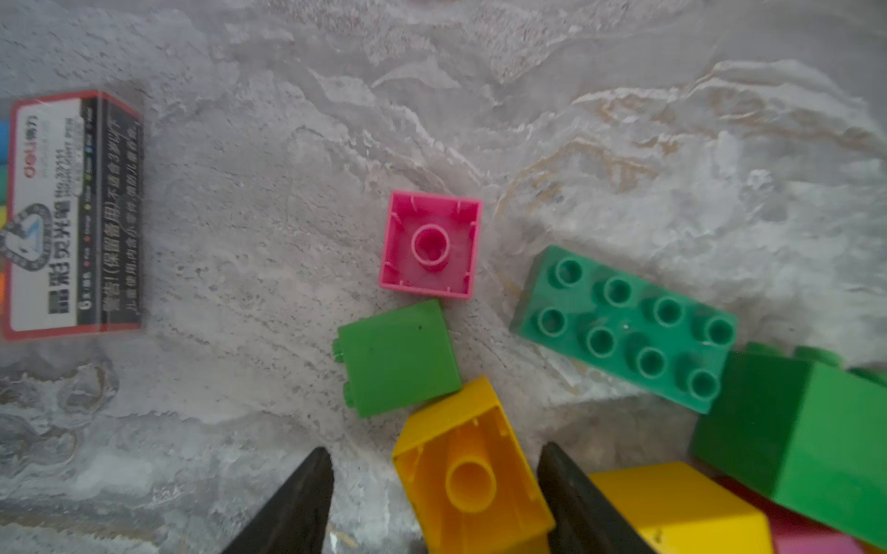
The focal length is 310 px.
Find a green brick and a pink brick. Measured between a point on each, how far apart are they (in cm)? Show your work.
Green brick: at (398, 357), depth ≈ 11.0 cm
Pink brick: at (431, 244), depth ≈ 11.2 cm
Gap in the image plane ≈ 3.9 cm
Depth gap = 11.2 − 11.0 = 0.2 cm
Distance = √(gap in the image plane² + depth gap²) = √(3.9² + 0.2²) = 3.9 cm
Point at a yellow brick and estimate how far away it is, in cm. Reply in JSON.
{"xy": [470, 479], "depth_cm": 8.3}
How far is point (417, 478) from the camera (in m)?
0.082
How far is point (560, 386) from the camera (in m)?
0.120
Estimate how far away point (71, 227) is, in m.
0.121
